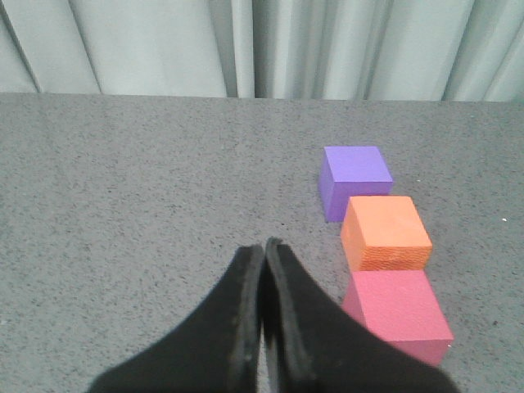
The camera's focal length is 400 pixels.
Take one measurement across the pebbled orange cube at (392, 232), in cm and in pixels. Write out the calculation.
True size ≈ 8.7 cm
Edges: (340, 233), (426, 232)
Size in pixels = √((426 - 340)² + (233 - 232)²) = 86 px
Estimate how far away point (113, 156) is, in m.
0.52
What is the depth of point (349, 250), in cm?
39.7
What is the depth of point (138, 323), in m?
0.35
